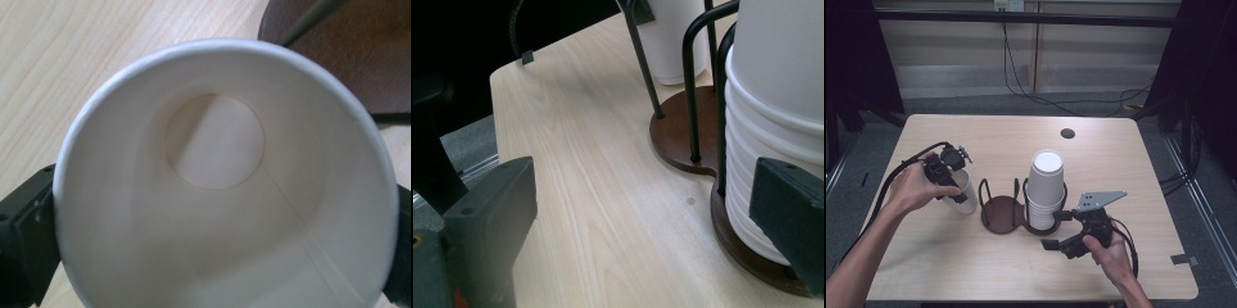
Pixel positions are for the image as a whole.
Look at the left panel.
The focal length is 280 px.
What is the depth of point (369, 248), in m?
0.07
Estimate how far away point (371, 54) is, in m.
0.16
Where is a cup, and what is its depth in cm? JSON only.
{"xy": [223, 193], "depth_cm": 16.5}
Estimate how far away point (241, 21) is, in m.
0.17
